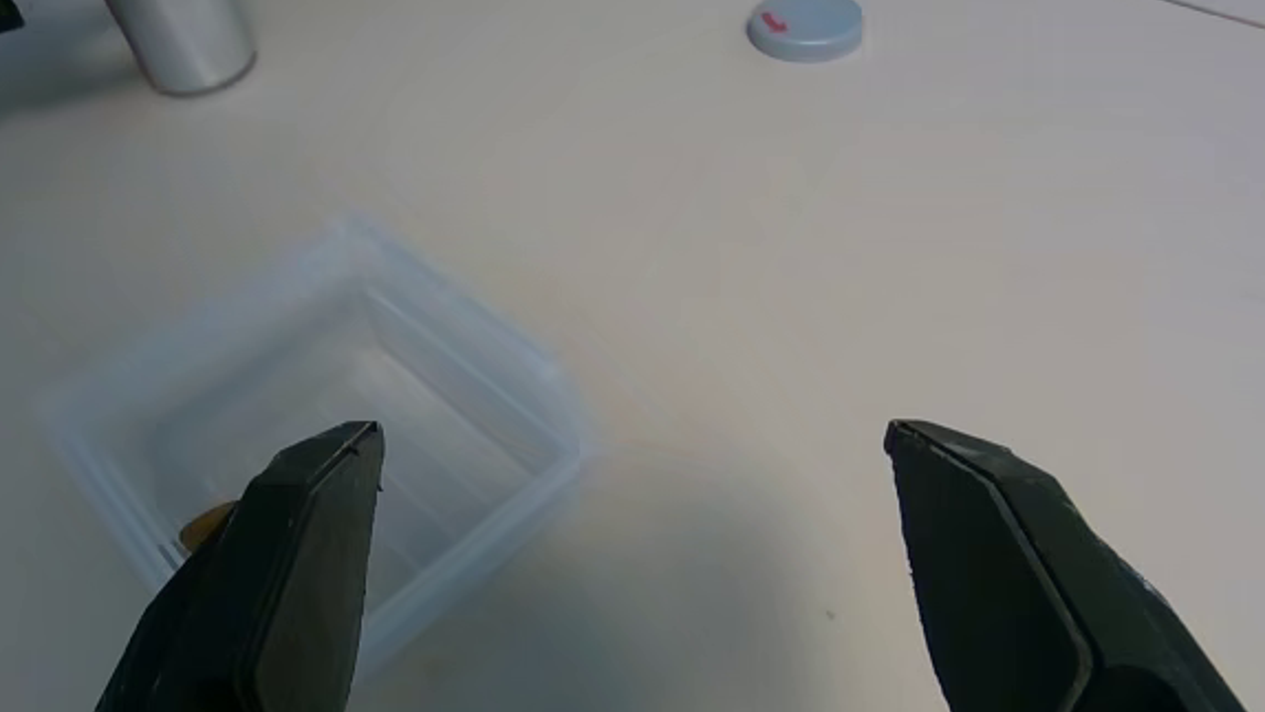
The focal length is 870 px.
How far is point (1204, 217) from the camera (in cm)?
29.5
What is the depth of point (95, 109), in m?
0.434
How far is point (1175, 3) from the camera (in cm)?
38.8
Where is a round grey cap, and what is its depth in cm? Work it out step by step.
Pixel: (796, 27)
Endpoints: (748, 25), (862, 25)
Size in pixels = 862 - 748 = 114 px
Actual size ≈ 5.1 cm
Depth = focal length × actual size / size in pixels = 870 × 5.1 / 114 = 38.9 cm
